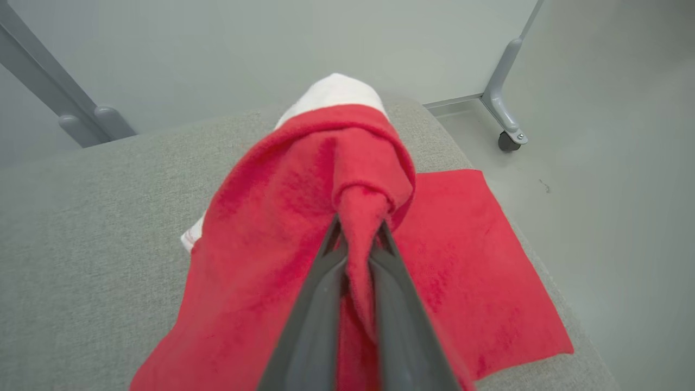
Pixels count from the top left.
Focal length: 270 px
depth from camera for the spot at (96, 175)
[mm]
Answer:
254 millimetres.
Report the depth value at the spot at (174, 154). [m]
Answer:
0.272 metres.
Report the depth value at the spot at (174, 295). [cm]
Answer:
19.7 centimetres.
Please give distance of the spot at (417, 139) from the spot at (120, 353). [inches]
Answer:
12.0 inches.
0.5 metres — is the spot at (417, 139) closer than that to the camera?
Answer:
Yep.
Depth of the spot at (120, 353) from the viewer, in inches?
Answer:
6.9 inches.
